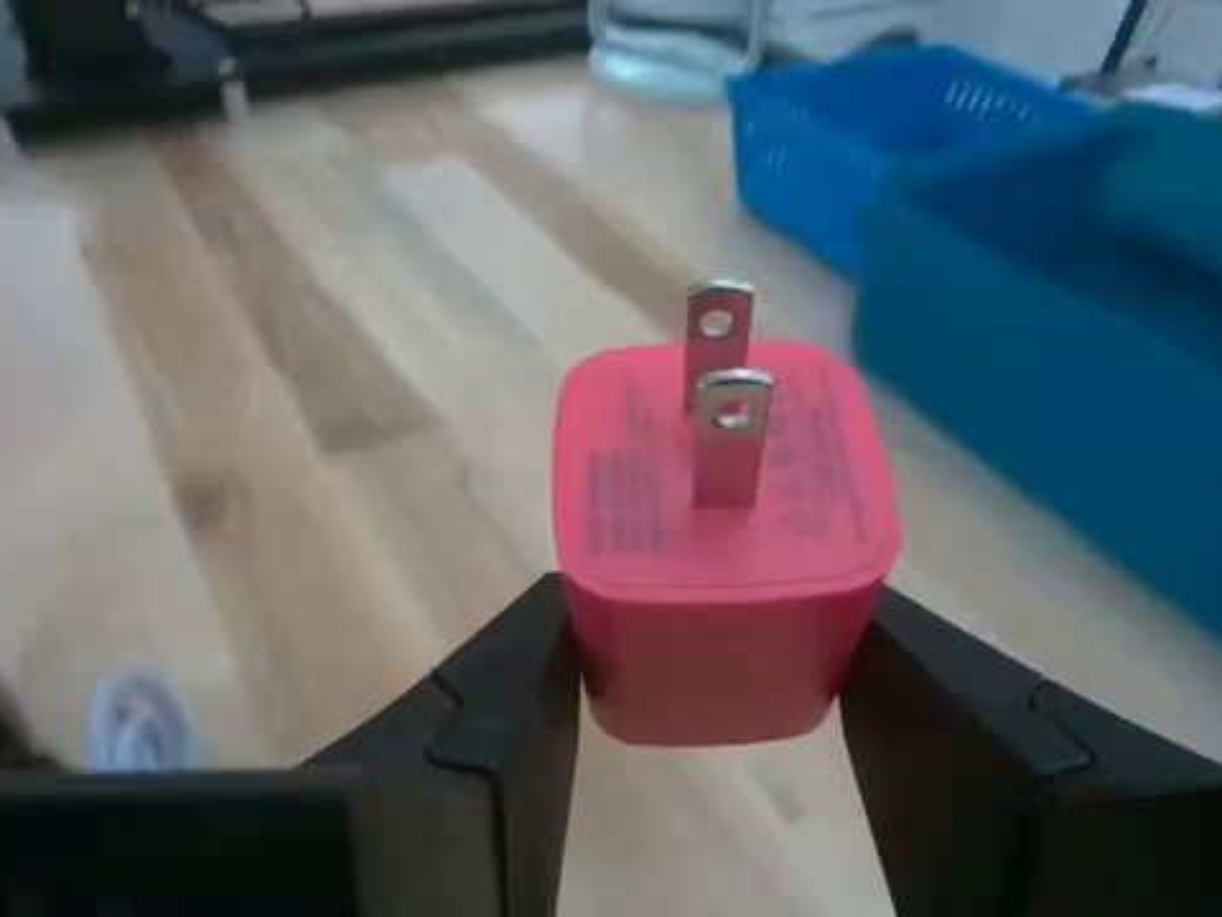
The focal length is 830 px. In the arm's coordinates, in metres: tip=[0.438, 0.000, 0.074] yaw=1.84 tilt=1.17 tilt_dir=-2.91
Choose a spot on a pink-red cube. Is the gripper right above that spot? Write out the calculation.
Pink-red cube: at (716, 541)
Going straight down, the gripper lands at: (709, 602)
Gap right in the picture ≈ -0.004 m
Gap up in the picture ≈ -0.013 m, after correcting for the viewing angle (in raw pixels, the point is above the landing spot)
Picture right, in the arm's axes = (cos(yaw), sin(yaw)) = (cos(1.84), sin(1.84)) = (-0.266, 0.964)
Picture up, in the arm's axes = (-sin(yaw), cos(yaw)) = (-0.964, -0.266)
Move = gap right × picture right + gap up × picture up = -0.004 × (-0.266, 0.964) + (-0.013) × (-0.964, -0.266) = (0.014, 0.000) m
Goal = tip + move = (0.438, 0.000) + (0.014, 0.000) = (0.452, 0.000) m
Distance to move = √(0.014² + 0.000²) = 0.014 m
Lined up (within 0.02 m)? 0.014 < 0.02, so yes
